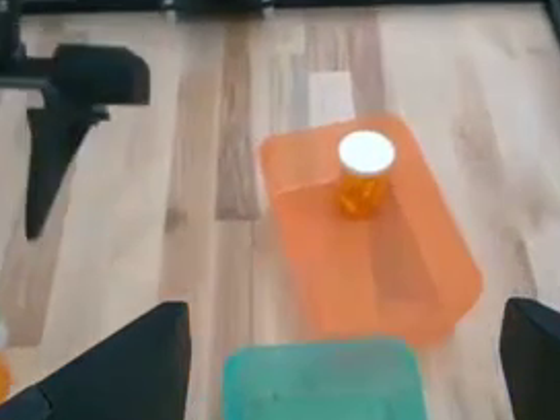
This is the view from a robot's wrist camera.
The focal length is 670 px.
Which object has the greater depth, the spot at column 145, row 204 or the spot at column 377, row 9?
spot at column 377, row 9
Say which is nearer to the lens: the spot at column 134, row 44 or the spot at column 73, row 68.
spot at column 73, row 68
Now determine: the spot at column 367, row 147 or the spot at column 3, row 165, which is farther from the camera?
spot at column 3, row 165
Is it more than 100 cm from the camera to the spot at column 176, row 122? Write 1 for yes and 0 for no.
0
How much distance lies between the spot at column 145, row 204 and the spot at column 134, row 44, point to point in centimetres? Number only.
22.7
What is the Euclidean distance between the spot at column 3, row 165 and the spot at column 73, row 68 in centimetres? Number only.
34.8
